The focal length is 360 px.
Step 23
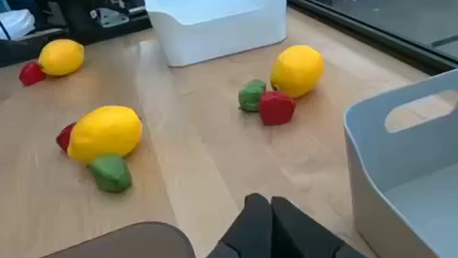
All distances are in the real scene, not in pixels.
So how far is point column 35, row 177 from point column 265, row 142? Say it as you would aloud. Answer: twenty-two centimetres
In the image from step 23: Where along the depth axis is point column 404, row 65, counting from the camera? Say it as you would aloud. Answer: forty-one centimetres
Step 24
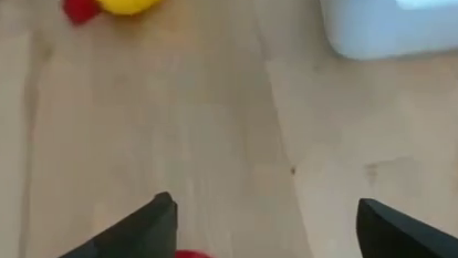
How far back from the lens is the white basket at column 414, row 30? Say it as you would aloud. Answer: twenty-three centimetres
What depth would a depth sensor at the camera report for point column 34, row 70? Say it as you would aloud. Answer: thirty-one centimetres
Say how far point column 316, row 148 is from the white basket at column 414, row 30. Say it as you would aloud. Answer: ten centimetres
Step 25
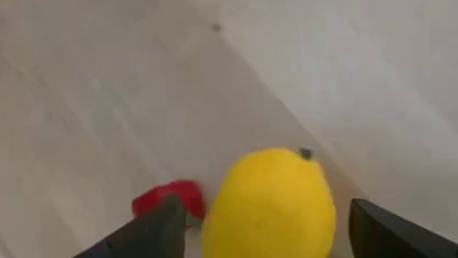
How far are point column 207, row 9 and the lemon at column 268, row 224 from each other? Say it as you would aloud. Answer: eleven centimetres
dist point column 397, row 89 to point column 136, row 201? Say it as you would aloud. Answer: thirteen centimetres
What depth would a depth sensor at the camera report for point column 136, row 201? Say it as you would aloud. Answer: eighteen centimetres
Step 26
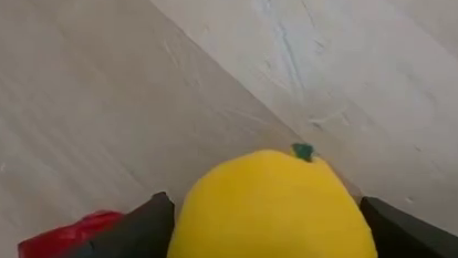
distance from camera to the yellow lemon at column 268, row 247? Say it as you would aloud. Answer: seven centimetres
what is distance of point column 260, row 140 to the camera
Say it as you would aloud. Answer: eleven centimetres
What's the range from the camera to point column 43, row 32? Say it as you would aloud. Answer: twelve centimetres
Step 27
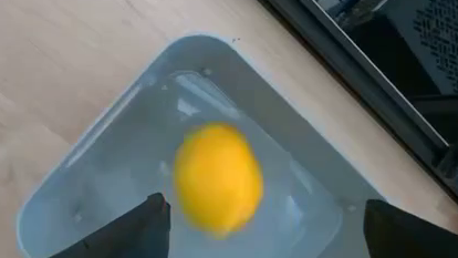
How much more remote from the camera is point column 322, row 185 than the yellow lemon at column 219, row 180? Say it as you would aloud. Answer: six centimetres
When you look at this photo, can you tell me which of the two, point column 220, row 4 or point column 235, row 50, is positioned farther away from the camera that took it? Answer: point column 220, row 4
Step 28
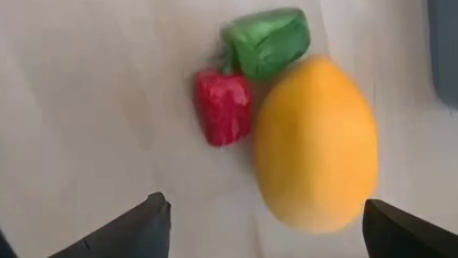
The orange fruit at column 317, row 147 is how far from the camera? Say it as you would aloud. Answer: thirteen centimetres
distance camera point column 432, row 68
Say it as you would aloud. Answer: nineteen centimetres
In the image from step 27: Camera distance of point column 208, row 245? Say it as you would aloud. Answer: twenty-six centimetres
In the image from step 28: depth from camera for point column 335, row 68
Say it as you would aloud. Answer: fourteen centimetres
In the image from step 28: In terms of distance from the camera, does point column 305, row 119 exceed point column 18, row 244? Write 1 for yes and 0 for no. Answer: 0
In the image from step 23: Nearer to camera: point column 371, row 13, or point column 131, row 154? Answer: point column 131, row 154
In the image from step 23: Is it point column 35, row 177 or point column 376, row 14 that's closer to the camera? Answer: point column 35, row 177
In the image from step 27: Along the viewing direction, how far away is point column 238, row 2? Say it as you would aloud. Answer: twenty-five centimetres
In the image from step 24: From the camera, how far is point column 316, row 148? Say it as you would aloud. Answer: twenty-four centimetres
